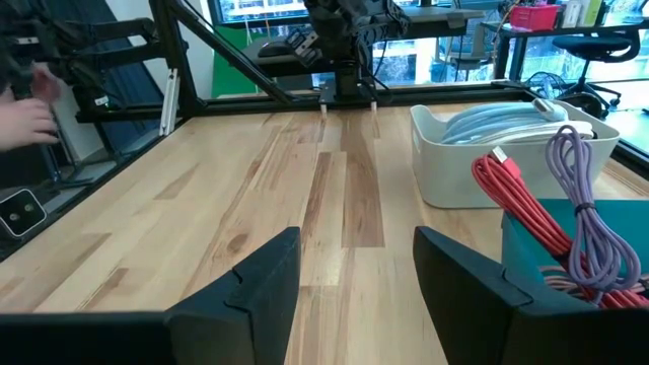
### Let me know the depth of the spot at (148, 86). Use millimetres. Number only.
3079

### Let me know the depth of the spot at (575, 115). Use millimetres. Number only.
391

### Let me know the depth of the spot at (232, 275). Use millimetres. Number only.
72

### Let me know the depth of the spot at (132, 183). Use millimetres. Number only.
484

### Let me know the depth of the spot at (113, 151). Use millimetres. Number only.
2831

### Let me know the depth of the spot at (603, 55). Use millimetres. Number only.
2654

